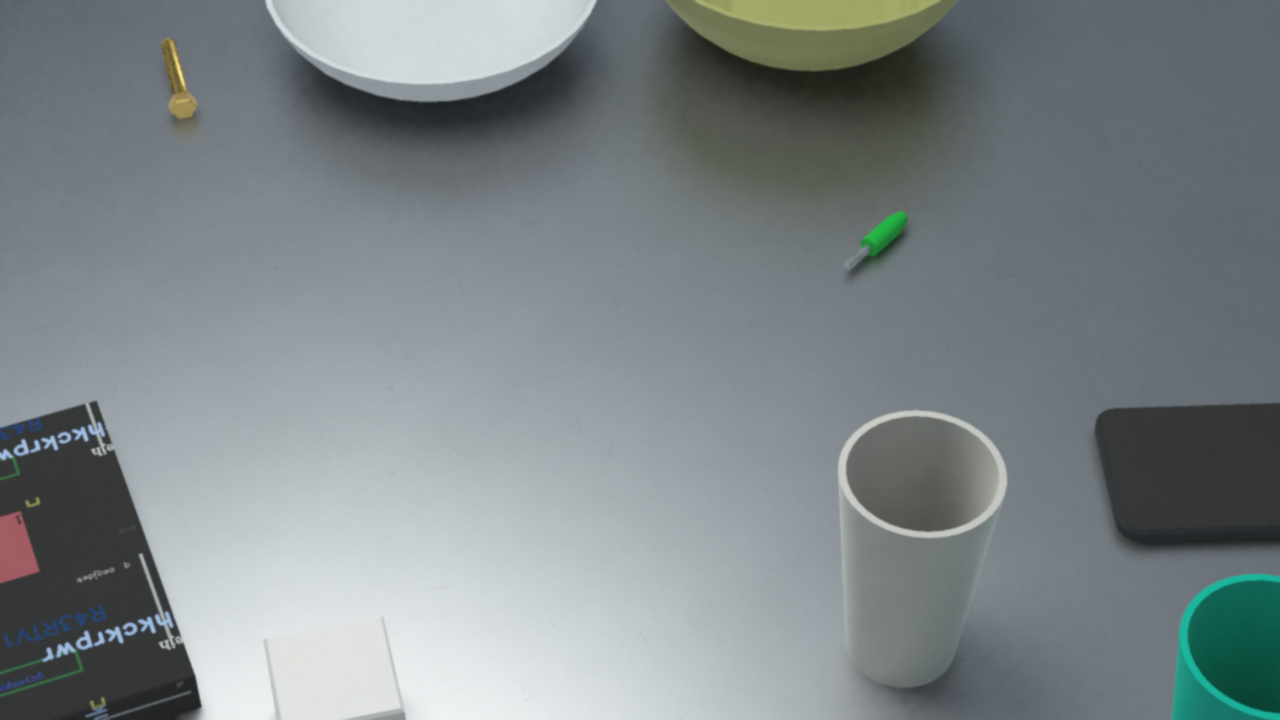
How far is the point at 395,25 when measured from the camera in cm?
137.3

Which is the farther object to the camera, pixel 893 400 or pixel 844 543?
pixel 893 400

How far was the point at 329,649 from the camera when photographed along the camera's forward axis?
1.029m

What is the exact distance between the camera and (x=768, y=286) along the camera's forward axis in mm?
1243

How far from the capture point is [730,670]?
3.555 ft

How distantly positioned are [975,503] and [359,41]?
486 millimetres

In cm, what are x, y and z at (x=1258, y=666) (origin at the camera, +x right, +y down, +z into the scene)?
(24.6, 12.2, 101.5)

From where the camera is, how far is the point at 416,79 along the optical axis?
1.342 m

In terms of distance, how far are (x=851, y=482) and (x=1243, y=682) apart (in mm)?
175

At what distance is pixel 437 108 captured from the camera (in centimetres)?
133.2

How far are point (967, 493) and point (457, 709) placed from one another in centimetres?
23.1

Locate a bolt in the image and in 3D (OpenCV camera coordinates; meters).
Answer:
[180, 96], at (-0.237, -0.136, 1.319)

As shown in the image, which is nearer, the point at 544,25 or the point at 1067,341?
the point at 1067,341

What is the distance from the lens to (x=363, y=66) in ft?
4.423

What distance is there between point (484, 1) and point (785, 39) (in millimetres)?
192

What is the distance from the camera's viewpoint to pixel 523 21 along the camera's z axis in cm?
137.5

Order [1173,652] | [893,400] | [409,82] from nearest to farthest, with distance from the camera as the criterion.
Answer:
[1173,652], [893,400], [409,82]

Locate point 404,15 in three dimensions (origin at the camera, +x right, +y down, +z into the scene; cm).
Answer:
(-12.7, -18.6, 137.9)
